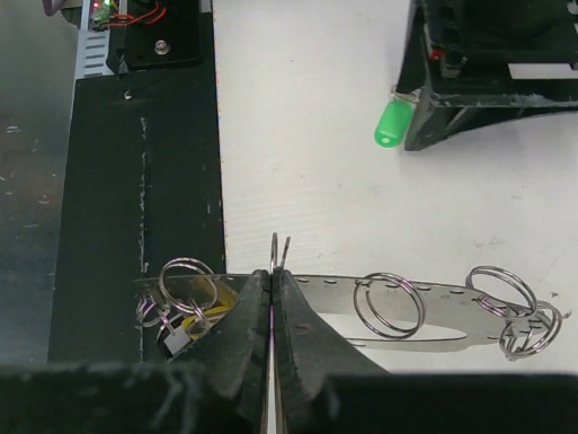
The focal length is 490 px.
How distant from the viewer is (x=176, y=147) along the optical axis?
405 millimetres

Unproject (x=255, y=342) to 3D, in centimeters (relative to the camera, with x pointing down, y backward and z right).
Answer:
(2.3, -8.9, -0.6)

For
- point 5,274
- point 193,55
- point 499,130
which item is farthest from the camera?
point 193,55

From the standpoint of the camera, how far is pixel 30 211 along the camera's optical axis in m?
0.381

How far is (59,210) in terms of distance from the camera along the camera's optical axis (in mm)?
381

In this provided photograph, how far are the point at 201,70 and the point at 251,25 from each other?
2.70 inches

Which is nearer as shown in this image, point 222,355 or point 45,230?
point 222,355

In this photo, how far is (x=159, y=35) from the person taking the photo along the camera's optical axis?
1.468 ft

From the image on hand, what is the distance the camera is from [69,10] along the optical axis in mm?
471

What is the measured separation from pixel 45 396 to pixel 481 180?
39.7 centimetres

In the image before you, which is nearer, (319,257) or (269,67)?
(319,257)

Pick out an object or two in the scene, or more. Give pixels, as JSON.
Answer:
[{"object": "keyring", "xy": [417, 299]}]

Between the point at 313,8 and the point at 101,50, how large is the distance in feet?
0.668

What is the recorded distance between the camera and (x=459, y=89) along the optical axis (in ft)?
1.000

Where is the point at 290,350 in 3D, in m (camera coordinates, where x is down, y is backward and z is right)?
(0.023, -0.085, 0.000)

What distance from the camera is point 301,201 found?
0.383 metres

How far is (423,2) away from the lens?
0.328 m

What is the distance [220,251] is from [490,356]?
206 mm
